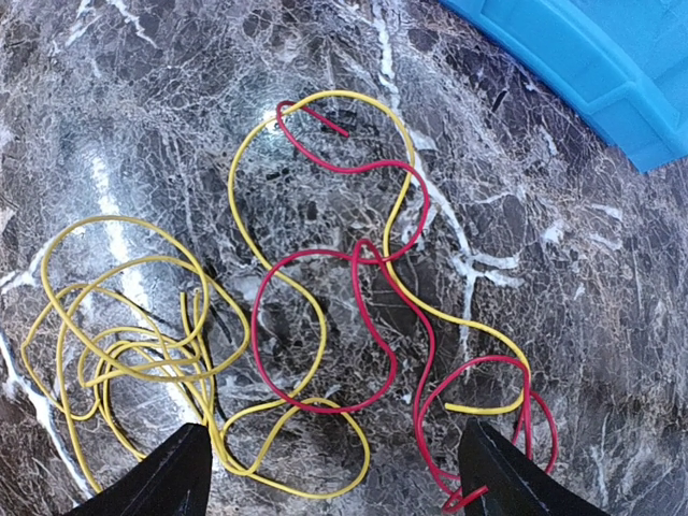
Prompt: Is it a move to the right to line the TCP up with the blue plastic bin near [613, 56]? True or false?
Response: True.

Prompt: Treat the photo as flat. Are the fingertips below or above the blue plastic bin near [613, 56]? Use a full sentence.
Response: In the photo, the fingertips are below the blue plastic bin near [613, 56].

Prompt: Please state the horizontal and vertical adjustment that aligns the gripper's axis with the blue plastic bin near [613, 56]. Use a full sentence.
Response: It's 111 millimeters right and 116 millimeters up in the gripper's frame.

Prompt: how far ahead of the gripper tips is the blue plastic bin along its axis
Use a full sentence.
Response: For the fingertips to be even with the blue plastic bin, the arm must advance 65 millimeters.

